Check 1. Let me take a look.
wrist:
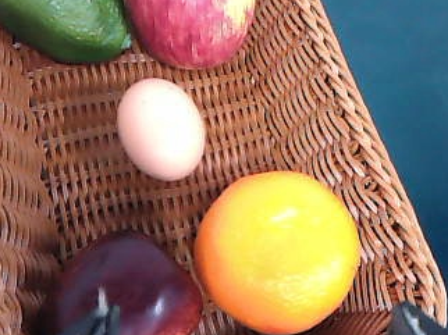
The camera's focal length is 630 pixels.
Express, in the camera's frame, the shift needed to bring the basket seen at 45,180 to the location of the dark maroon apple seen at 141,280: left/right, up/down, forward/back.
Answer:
6 centimeters to the right, 4 centimeters down and 7 centimeters back
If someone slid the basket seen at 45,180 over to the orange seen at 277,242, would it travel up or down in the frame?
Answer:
down
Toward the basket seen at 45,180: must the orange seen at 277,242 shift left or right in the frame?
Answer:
left
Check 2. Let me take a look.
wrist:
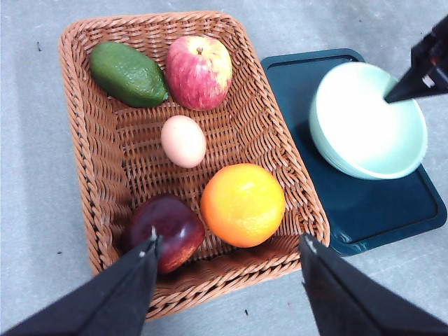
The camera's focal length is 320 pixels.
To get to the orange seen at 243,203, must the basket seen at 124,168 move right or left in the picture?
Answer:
right
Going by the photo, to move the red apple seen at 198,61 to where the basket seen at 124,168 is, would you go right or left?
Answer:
left
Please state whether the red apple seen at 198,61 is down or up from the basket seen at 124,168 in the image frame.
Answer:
up
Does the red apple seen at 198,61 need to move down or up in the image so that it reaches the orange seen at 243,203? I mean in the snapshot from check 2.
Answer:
down
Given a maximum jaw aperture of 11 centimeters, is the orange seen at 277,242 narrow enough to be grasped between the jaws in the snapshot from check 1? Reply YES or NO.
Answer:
YES
